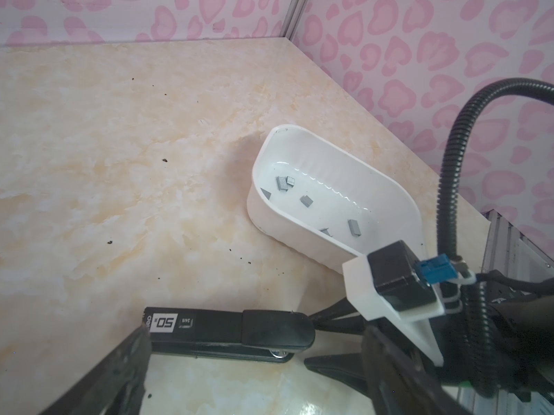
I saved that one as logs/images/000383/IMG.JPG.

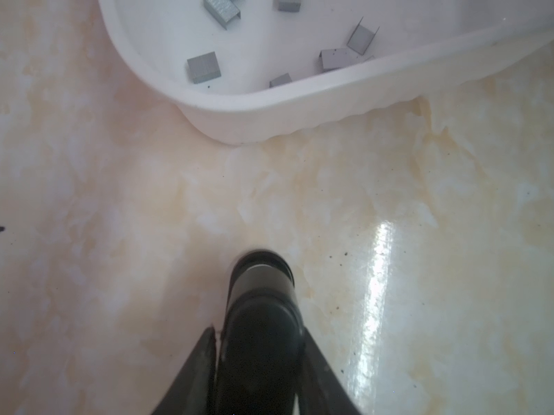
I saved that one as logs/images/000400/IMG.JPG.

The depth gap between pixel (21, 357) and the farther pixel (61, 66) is 2 cm.
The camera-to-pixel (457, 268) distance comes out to 15 cm.
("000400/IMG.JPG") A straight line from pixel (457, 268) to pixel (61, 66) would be 28 cm long.
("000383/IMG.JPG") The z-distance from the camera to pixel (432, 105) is 62 cm.
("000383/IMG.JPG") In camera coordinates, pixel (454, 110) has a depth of 60 cm.
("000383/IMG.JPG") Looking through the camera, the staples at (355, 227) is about 38 cm away.
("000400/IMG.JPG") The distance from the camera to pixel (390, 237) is 15 cm.
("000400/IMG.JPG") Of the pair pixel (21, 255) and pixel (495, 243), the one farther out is pixel (495, 243).
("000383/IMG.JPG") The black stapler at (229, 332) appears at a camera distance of 19 cm.
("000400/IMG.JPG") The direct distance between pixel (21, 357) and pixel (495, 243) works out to 29 cm.
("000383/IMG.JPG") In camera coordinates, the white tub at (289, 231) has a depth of 28 cm.
